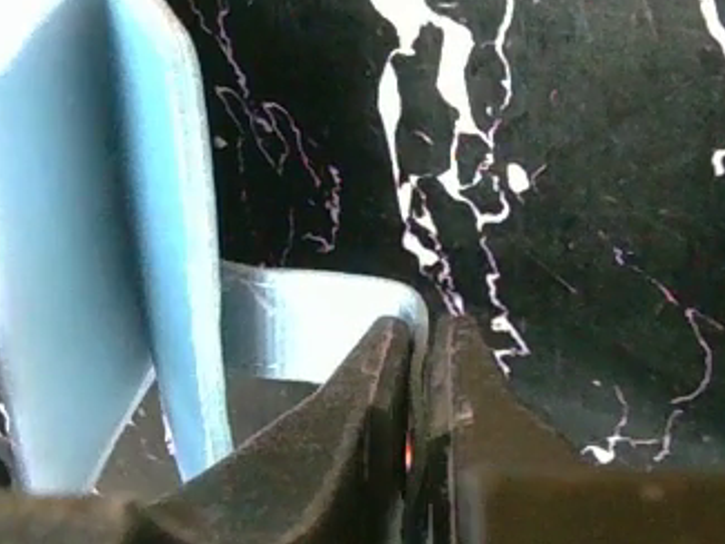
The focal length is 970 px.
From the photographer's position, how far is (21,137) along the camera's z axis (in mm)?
157

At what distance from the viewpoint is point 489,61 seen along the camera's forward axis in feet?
0.483

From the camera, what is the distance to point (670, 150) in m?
0.133

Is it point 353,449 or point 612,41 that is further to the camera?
point 612,41

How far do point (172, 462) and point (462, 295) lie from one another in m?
0.134

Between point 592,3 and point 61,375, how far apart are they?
0.374 ft

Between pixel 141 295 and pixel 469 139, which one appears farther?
pixel 141 295

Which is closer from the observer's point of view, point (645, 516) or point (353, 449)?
point (645, 516)

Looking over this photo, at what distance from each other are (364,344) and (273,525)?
2.21 inches

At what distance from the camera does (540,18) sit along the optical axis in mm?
138

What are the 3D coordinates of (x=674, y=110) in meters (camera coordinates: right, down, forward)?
(0.044, -0.022, 0.130)

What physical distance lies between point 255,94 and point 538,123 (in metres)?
0.064

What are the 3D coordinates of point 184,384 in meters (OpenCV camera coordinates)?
(-0.031, 0.020, 0.180)

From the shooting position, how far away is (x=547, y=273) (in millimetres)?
158

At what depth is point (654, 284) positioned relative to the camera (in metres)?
0.145

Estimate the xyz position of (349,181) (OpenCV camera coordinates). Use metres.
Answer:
(-0.002, -0.017, 0.180)

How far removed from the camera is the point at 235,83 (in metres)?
0.190

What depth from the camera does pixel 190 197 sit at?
15.9 cm

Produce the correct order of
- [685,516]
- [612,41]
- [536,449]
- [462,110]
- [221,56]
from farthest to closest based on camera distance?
1. [221,56]
2. [462,110]
3. [612,41]
4. [536,449]
5. [685,516]

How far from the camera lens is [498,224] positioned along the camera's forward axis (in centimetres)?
16.0

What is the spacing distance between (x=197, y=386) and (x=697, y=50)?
0.102 m

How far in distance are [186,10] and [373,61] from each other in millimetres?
48

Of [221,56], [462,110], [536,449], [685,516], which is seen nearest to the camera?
[685,516]
